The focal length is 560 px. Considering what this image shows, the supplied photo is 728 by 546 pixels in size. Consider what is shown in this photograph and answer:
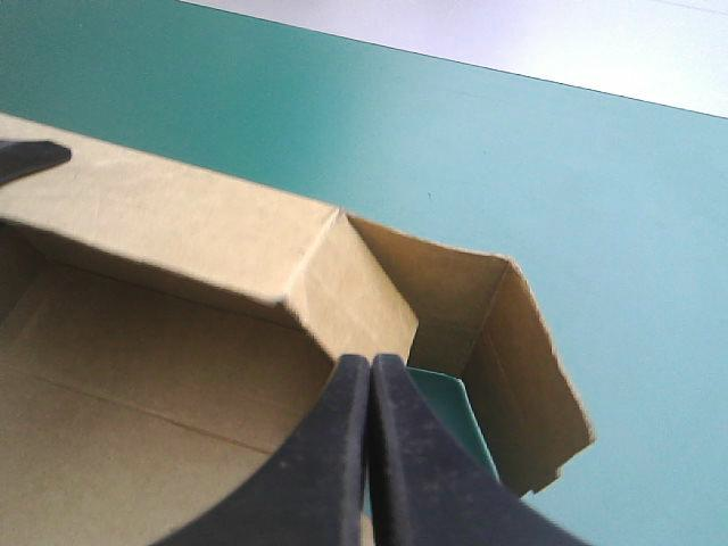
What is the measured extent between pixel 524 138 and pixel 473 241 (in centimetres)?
15.5

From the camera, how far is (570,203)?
573mm

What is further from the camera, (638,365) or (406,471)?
(638,365)

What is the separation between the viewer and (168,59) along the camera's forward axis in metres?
0.671

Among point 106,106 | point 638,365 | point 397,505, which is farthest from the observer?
point 106,106

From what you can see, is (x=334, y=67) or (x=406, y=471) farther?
(x=334, y=67)

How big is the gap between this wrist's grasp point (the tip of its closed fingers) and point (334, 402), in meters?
0.028

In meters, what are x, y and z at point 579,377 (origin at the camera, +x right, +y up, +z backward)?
(0.181, -0.109, -0.474)

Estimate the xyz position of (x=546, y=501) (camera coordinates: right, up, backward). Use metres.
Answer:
(0.137, -0.189, -0.421)

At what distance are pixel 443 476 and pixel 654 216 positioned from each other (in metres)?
0.571

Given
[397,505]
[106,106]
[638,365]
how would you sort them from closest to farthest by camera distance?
[397,505], [638,365], [106,106]

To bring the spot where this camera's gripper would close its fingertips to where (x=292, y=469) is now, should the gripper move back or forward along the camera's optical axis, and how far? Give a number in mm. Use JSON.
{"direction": "back", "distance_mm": 46}

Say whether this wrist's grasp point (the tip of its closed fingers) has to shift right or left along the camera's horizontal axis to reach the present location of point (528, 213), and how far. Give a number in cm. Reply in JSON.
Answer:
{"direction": "right", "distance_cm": 16.4}

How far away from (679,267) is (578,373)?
158 millimetres

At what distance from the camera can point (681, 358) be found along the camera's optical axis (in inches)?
19.11

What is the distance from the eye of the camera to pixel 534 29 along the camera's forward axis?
725 millimetres

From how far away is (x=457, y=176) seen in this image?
588mm

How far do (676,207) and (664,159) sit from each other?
64 mm

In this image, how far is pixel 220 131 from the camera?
2.010ft

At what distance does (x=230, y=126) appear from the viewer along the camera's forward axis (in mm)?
616

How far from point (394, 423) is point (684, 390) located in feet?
1.546

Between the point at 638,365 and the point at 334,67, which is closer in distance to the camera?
the point at 638,365

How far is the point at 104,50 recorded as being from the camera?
0.675 m

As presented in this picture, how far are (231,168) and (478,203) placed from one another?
0.257 meters

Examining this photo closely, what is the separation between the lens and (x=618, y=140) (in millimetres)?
623

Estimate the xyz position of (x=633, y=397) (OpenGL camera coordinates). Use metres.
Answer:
(0.222, -0.124, -0.466)

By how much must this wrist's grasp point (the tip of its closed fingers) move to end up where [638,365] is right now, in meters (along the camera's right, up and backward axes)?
(0.233, -0.069, -0.359)
